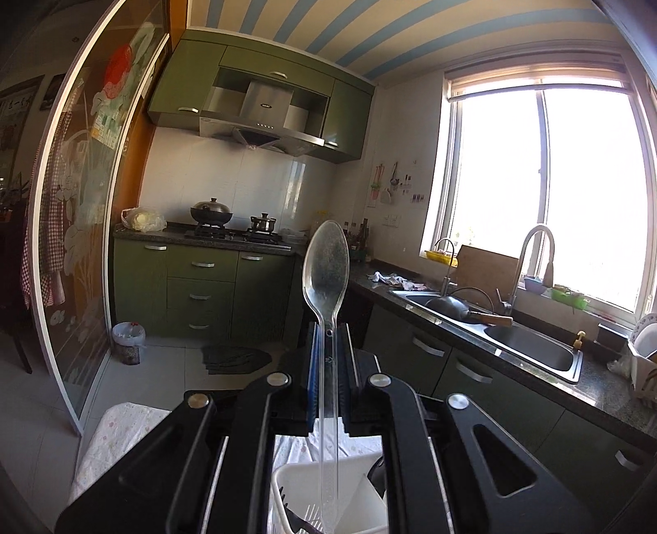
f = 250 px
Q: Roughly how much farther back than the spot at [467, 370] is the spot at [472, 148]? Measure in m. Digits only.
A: 0.70
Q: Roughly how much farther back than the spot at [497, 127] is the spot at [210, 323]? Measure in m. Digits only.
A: 0.51
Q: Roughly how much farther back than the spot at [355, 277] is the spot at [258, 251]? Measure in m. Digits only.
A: 0.41
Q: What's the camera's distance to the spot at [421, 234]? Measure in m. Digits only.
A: 1.53
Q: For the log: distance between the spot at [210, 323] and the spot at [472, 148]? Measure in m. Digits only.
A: 2.11
